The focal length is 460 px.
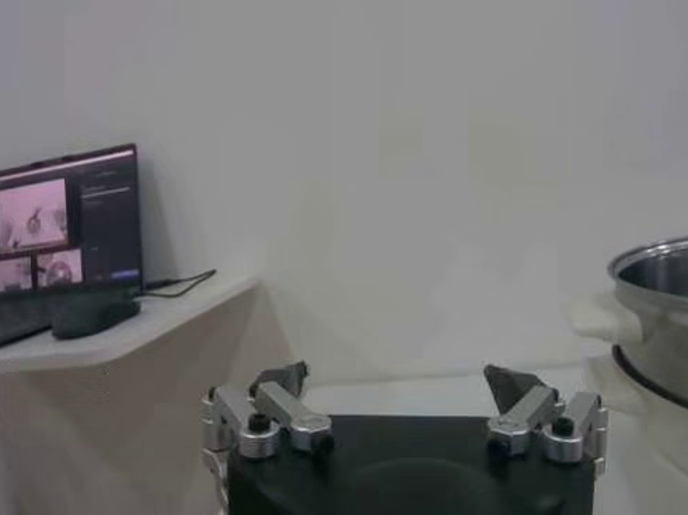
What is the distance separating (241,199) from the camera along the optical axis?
80.8 centimetres

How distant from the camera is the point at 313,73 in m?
0.75

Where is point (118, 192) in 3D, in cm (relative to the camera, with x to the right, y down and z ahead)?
(-38.9, -11.2, 83.1)

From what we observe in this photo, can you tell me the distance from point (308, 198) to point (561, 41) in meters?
0.44

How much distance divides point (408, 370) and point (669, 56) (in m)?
0.59

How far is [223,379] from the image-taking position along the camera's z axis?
0.85m

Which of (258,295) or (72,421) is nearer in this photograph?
(258,295)

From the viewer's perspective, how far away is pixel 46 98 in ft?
2.97

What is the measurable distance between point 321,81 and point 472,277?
1.288 feet

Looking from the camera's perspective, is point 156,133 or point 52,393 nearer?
point 156,133

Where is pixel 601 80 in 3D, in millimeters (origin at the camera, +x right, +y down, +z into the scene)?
(363, -249, 624)

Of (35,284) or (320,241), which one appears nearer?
(320,241)

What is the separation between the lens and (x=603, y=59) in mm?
621

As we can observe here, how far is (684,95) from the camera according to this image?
59.5cm

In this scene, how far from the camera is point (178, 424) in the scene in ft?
2.91

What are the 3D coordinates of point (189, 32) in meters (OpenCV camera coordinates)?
(-0.258, -0.379, 0.804)

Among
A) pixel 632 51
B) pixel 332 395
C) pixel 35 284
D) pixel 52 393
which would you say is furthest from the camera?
pixel 52 393

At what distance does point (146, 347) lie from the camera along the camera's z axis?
2.913 ft

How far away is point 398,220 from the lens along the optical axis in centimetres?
73.2

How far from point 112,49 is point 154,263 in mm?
386

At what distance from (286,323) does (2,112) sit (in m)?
0.69

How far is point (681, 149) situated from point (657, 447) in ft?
1.56

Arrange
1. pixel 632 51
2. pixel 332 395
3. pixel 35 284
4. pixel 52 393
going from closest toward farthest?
pixel 632 51 < pixel 332 395 < pixel 35 284 < pixel 52 393
